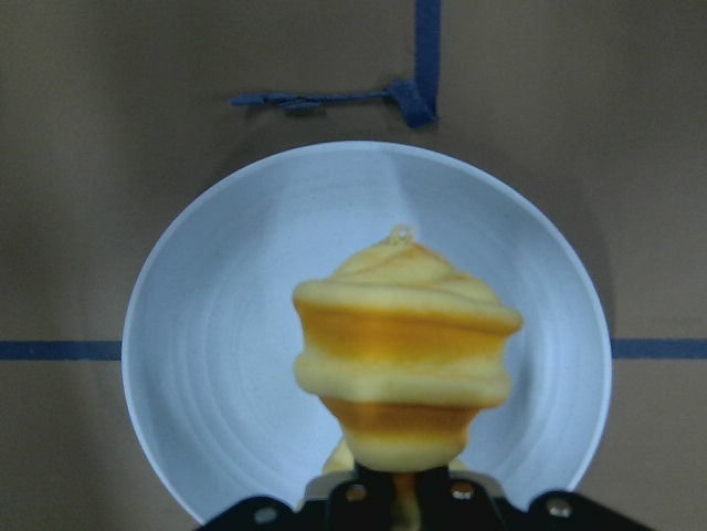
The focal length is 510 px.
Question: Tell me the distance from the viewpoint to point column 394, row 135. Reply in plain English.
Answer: 21.1 centimeters from the camera.

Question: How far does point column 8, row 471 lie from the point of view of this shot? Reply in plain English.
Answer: Approximately 26.7 centimeters.

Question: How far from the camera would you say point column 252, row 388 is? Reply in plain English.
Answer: That's 24.3 centimeters.

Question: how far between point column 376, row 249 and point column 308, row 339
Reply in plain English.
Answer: Somewhere around 3.0 centimeters.

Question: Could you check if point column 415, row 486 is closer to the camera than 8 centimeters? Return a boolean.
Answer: false

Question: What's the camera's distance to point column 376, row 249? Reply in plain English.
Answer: 13.7 centimeters, roughly.

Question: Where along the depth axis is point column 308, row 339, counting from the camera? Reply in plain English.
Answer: It's roughly 12.7 centimeters from the lens.

